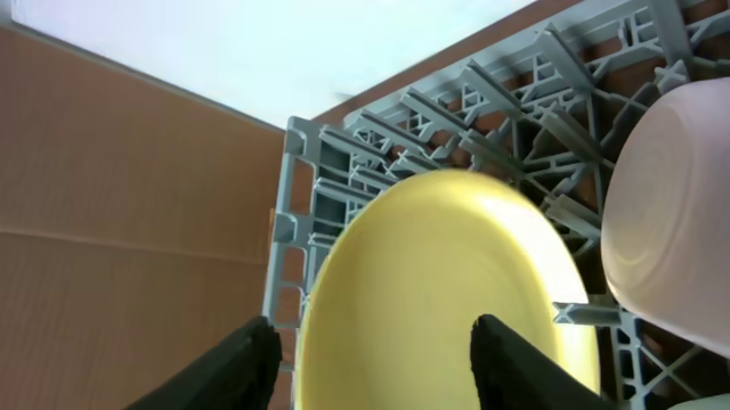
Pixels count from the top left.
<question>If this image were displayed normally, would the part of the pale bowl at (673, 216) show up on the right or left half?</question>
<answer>right</answer>
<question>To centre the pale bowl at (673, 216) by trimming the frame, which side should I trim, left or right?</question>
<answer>left</answer>
